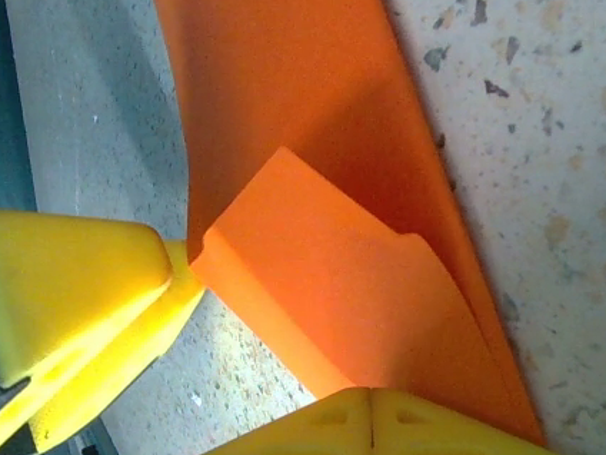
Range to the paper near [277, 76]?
The camera is 0.106 m from the paper near [277, 76].
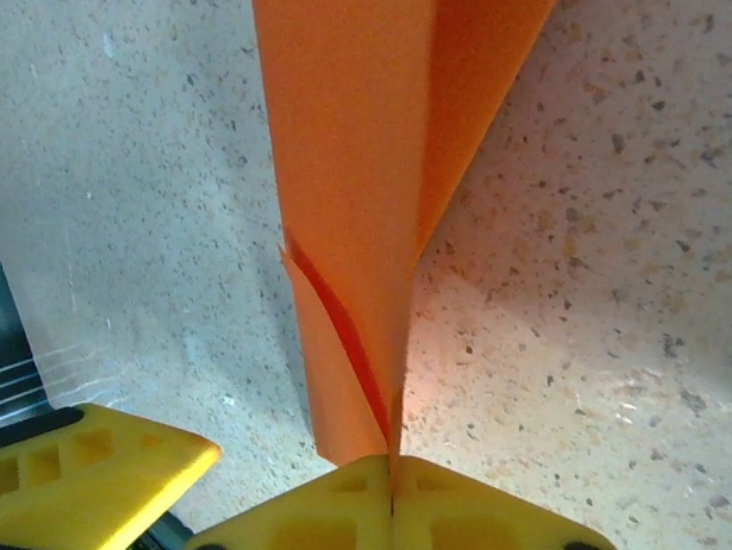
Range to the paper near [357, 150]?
The camera is 0.137 m from the paper near [357, 150].
